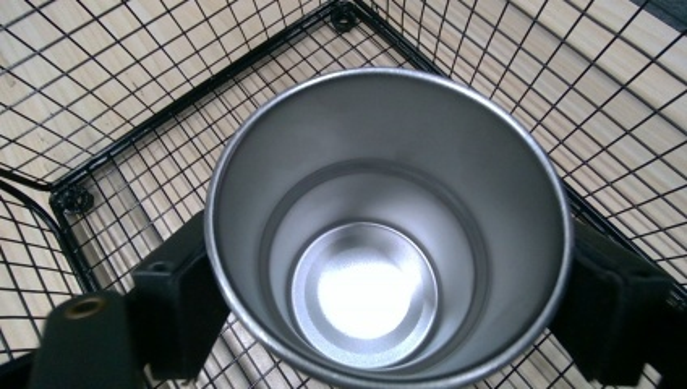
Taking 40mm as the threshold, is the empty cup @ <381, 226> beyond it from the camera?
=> yes
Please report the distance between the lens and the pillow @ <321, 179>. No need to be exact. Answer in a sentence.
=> There isn't a pillow in this view.
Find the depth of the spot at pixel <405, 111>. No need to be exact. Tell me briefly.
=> About 75mm.
